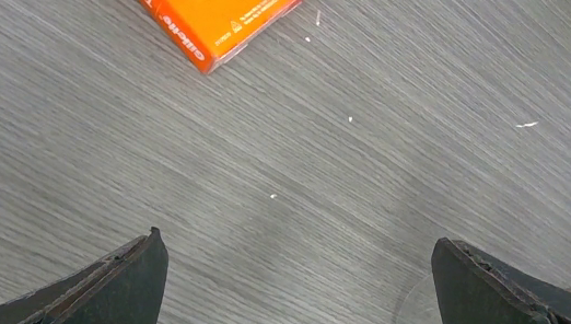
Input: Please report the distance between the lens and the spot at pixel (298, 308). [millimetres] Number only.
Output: 263
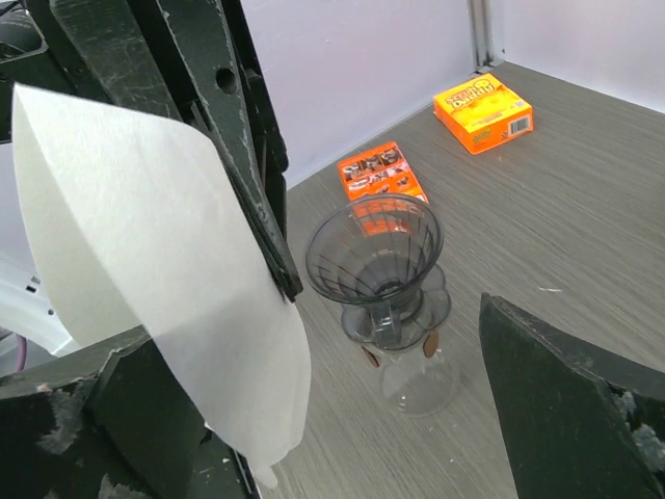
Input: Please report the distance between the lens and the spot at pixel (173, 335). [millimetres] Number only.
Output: 111
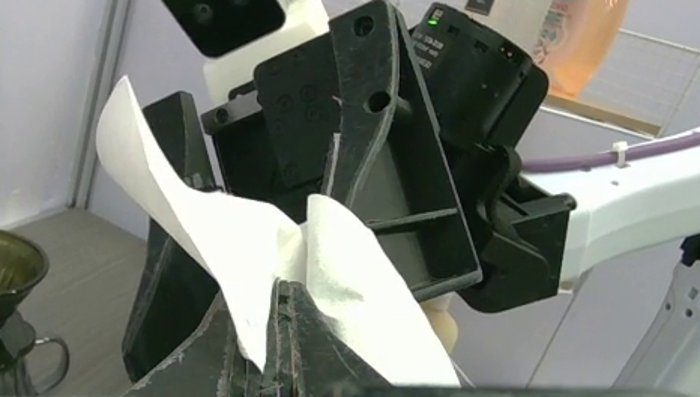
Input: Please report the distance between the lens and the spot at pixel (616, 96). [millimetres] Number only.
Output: 641
